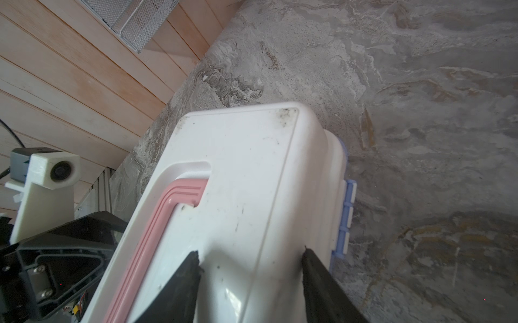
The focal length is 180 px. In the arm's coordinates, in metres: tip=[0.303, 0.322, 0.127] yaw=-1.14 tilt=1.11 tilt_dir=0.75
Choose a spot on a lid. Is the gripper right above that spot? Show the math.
Lid: pixel (252, 173)
Spot straight below the gripper: (244, 261)
Offset right in the picture ≈ 0.013 m
Offset up in the picture ≈ 0.039 m
Picture right, in the arm's axes = (cos(yaw), sin(yaw)) = (cos(-1.14), sin(-1.14)) = (0.418, -0.909)
Picture up, in the arm's axes = (-sin(yaw), cos(yaw)) = (0.909, 0.418)
Move = offset right × picture right + offset up × picture up = 0.013 × (0.418, -0.909) + 0.039 × (0.909, 0.418) = (0.041, 0.004) m
New position = tip + move = (0.303, 0.322) + (0.041, 0.004) = (0.344, 0.326) m
Length of the move = √(0.041² + 0.004²) = 0.041 m
Lined up (within 0.02 m)? 0.041 ≥ 0.02, so no
